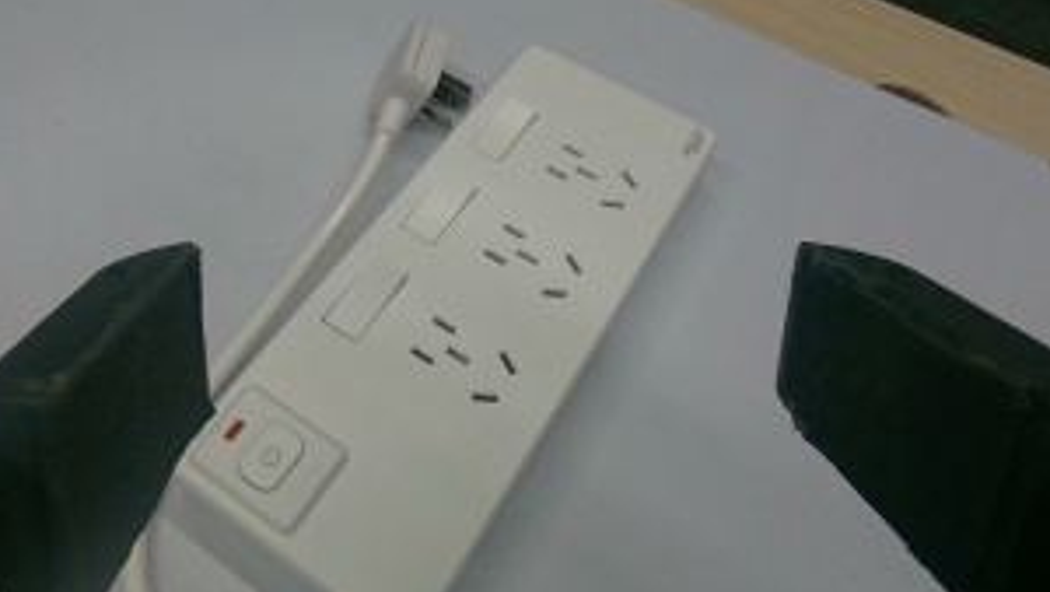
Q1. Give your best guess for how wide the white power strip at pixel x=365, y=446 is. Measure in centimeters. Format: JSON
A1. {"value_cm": 8.2}

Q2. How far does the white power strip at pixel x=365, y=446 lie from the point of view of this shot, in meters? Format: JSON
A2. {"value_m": 0.220}

